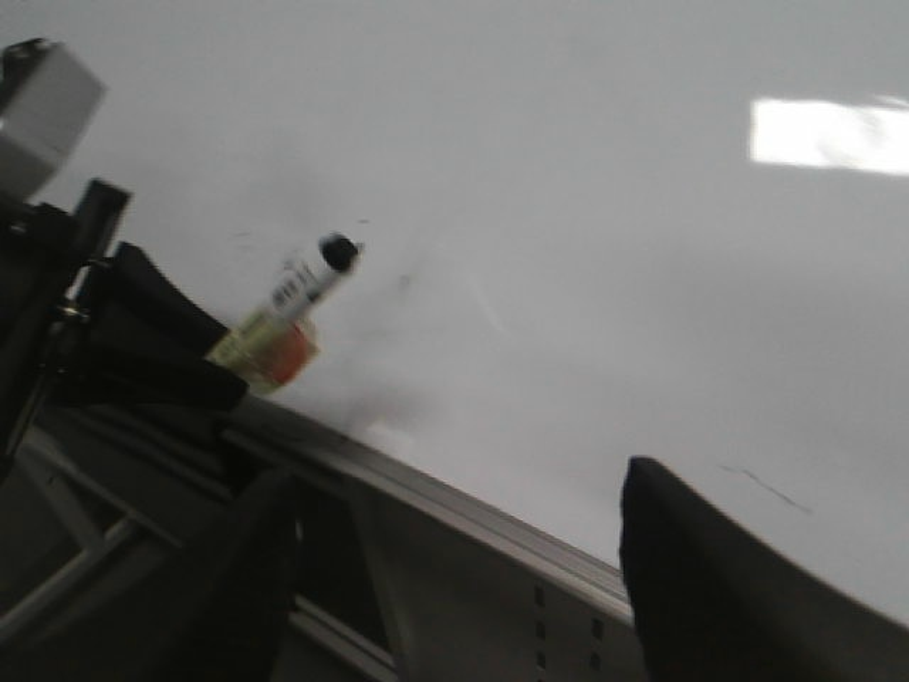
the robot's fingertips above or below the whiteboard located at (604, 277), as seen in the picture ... Below
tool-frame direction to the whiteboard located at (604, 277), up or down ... Down
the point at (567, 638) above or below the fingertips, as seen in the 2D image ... Below
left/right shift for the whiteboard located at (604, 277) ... Right 0.071 metres
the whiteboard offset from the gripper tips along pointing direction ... 0.220 metres
